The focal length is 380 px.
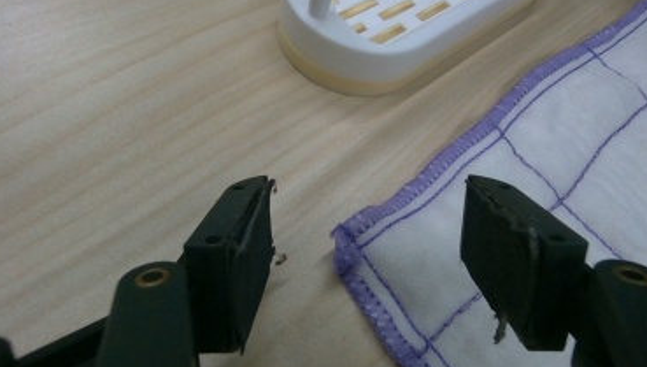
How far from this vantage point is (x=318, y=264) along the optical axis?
123 millimetres

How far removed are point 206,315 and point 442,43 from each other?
0.448ft

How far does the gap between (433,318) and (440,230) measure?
0.030m

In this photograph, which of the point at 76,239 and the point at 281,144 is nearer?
the point at 76,239

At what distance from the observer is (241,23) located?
6.47 inches

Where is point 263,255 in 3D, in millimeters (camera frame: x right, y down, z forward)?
(-14, 17, 89)

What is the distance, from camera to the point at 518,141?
158mm

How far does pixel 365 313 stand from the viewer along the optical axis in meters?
0.118

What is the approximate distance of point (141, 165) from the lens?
0.423 ft

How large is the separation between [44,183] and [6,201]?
0.035 feet

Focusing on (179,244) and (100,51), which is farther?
(100,51)

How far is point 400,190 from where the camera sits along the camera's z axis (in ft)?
0.457

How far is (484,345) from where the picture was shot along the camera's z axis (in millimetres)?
119

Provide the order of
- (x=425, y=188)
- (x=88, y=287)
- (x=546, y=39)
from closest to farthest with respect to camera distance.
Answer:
(x=88, y=287) → (x=425, y=188) → (x=546, y=39)

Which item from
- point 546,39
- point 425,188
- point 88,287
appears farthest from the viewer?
point 546,39

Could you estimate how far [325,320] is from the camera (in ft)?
0.380

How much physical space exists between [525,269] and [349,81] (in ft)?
0.330

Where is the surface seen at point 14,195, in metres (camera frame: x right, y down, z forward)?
(-0.093, 0.004, 0.119)

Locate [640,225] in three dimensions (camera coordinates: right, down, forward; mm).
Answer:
(129, 17, 149)

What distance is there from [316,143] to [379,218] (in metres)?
0.037

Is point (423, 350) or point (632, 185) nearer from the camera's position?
point (423, 350)

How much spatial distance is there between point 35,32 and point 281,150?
0.341 feet

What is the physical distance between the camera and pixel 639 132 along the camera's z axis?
0.172 meters
